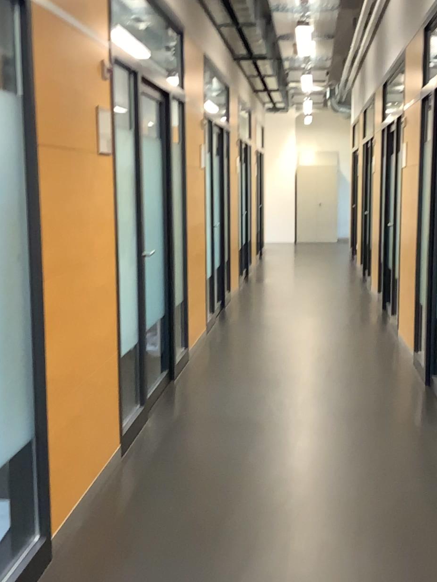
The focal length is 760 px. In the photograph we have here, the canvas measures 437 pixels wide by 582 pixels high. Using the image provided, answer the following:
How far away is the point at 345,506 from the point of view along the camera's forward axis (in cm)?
337

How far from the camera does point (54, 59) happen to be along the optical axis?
117 inches

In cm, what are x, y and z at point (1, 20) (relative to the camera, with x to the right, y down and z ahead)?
(-71, -89, 251)

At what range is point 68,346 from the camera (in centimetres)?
320

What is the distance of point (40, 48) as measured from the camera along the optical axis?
2811 mm

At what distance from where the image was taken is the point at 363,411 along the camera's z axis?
15.6 ft

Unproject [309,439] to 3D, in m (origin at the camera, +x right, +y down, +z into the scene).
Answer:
(0.51, 0.83, 4.25)

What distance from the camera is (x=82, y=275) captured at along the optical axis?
11.2 feet

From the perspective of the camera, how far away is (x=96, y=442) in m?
3.70

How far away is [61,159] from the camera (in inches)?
121

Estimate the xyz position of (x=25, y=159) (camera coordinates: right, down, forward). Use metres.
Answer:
(-0.68, -0.47, 2.73)

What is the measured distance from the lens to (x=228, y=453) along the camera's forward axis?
407 cm
